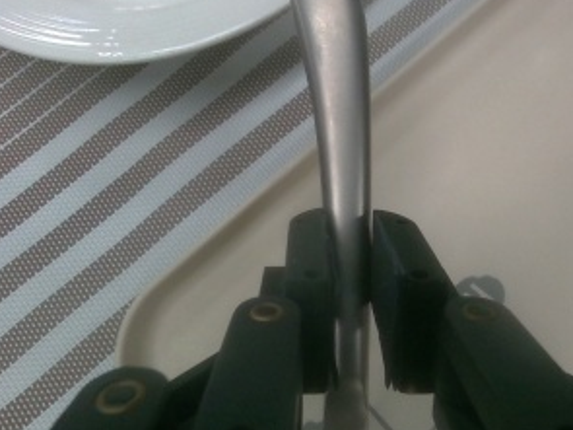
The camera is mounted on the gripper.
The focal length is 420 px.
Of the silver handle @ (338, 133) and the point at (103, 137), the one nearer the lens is the silver handle @ (338, 133).
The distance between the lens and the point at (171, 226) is seventeen centimetres.
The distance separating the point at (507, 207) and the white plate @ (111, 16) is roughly seventeen centimetres.
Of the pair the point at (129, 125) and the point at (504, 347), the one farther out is the point at (129, 125).
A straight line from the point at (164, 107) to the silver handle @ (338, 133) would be twelve centimetres long.
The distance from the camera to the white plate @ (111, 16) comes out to seventeen centimetres.
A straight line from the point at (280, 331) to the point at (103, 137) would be fifteen centimetres long.
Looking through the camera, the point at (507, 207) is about sixteen centimetres away.
